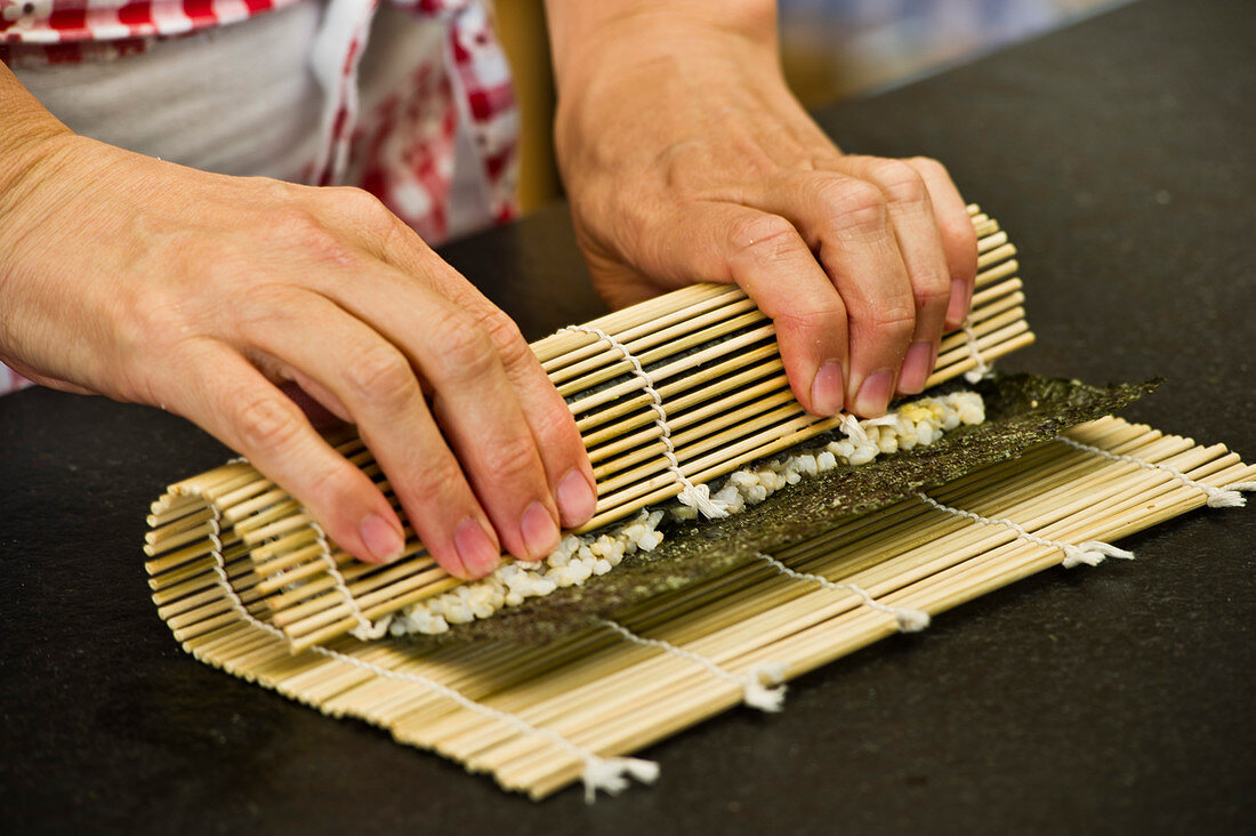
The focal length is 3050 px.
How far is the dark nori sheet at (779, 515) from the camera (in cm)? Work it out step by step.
Edge pixels: (479, 637), (1078, 379)
Real size ≈ 19.4 cm
Size in the image = √((1078 − 479)² + (637 − 379)²) = 652 px
Depth = focal length × real size / size in the image = 3050 × 19.4 / 652 = 90.8 cm
